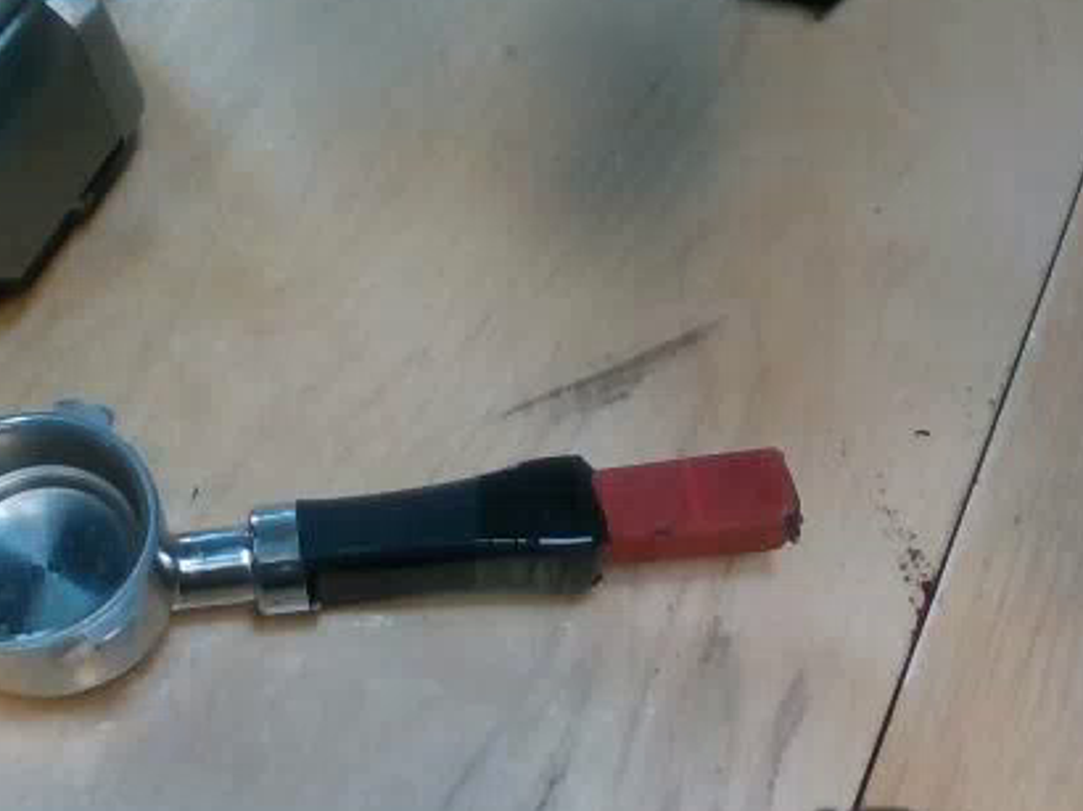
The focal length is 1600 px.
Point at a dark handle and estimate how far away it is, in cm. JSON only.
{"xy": [524, 527], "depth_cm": 37.0}
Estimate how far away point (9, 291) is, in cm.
43.3
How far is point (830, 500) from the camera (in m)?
0.402
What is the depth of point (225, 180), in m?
0.456
